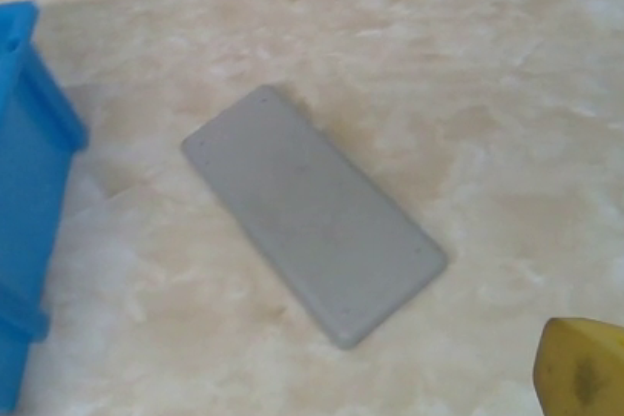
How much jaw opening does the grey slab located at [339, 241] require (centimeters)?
7.9 cm, roughly.
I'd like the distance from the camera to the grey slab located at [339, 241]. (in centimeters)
Somewhere near 35.3 cm.
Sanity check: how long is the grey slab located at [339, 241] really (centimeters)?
Roughly 17.0 cm.
